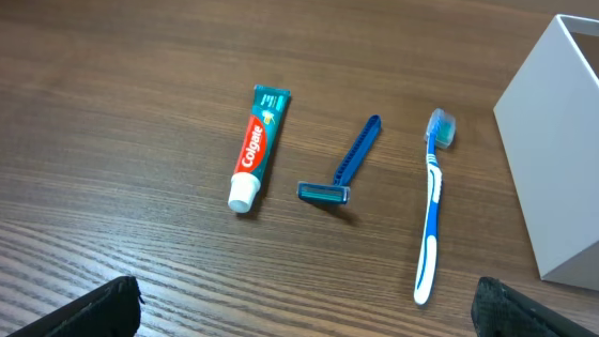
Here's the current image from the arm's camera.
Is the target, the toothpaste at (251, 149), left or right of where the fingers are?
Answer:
left
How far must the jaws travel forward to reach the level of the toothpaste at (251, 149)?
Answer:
0.177 m ahead.
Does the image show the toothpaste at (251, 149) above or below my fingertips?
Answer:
The toothpaste at (251, 149) appears above the fingertips in the image.
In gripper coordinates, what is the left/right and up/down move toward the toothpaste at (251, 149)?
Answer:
It's 0.044 m left and 0.031 m down.
